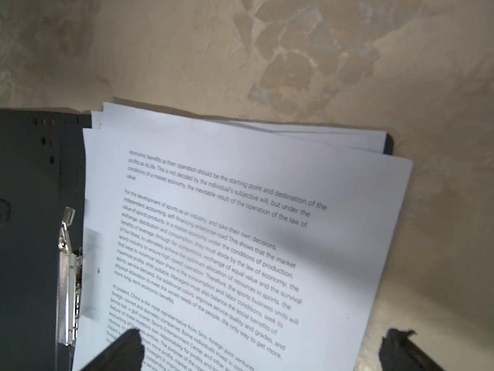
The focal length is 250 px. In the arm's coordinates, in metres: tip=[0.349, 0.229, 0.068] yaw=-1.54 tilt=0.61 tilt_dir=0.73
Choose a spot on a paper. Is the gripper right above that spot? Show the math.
Paper: at (238, 256)
Spot straight below the gripper: (298, 300)
Gap right in the picture: about -0.038 m
Gap up in the picture: about 0.021 m
Picture right, in the arm's axes = (cos(yaw), sin(yaw)) = (cos(-1.54), sin(-1.54)) = (0.031, -1.000)
Picture up, in the arm's axes = (-sin(yaw), cos(yaw)) = (1.000, 0.031)
Move = gap right * picture right + gap up * picture up = -0.038 * (0.031, -1.000) + 0.021 * (1.000, 0.031) = (0.020, 0.039) m
Target = tip + move = (0.349, 0.229) + (0.020, 0.039) = (0.369, 0.268) m
Length of the move = sqrt(0.020^2 + 0.039^2) = 0.044 m
Lined up (within 0.02 m)? 0.044 >= 0.02, so no
